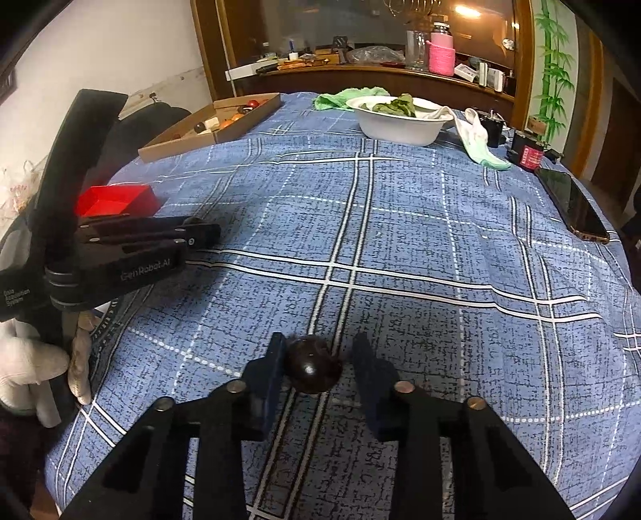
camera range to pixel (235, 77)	32.0 inches
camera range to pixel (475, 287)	5.5 inches
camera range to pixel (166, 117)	35.8 inches
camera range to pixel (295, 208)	8.2 inches
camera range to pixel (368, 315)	5.5 inches
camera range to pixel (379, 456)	3.5 inches
